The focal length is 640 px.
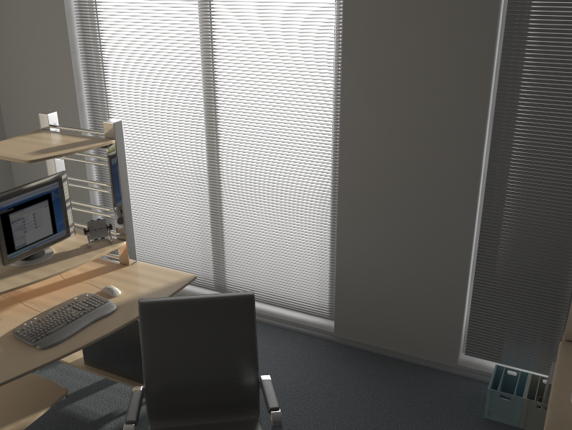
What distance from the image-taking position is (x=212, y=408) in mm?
2739

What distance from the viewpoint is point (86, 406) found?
360cm

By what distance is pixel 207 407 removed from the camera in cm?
273

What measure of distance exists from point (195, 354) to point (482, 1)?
2.15 metres

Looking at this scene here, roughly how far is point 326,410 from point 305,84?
1.87 m

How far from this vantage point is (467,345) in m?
3.89

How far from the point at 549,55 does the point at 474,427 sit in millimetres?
1953

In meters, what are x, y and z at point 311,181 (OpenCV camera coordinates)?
(0.16, -0.21, 3.99)

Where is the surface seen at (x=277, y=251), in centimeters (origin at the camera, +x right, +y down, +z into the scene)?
(-6, 24, 427)

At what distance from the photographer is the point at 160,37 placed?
4.24 meters

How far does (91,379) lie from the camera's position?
3.83 metres

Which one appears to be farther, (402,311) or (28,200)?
(402,311)

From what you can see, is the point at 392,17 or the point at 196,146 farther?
the point at 196,146

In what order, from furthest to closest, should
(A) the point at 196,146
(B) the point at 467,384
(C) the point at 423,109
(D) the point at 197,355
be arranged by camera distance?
(A) the point at 196,146 → (B) the point at 467,384 → (C) the point at 423,109 → (D) the point at 197,355

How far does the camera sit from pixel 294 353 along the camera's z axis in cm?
408

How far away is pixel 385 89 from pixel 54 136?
5.94 ft

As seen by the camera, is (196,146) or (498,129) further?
(196,146)

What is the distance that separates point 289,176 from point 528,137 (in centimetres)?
142

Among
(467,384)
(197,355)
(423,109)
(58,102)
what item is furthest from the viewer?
(58,102)

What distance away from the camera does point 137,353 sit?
3.50 m

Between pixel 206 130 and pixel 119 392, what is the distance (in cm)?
173

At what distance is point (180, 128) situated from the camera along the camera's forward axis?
4289 mm

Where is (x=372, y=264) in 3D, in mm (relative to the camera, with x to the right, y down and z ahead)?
(528, 301, 3910)
